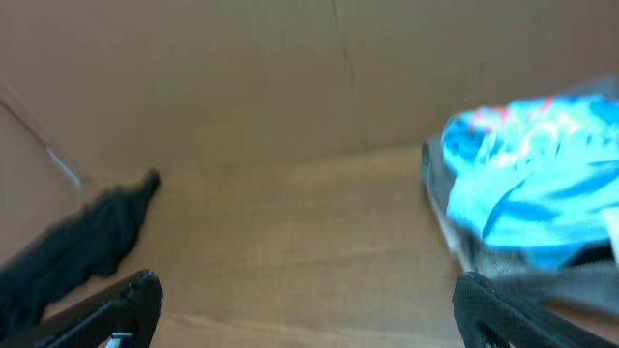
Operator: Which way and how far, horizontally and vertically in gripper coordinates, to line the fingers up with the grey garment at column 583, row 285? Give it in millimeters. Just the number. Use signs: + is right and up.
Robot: [266, -153]
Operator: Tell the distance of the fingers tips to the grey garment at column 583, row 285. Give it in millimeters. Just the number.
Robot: 345
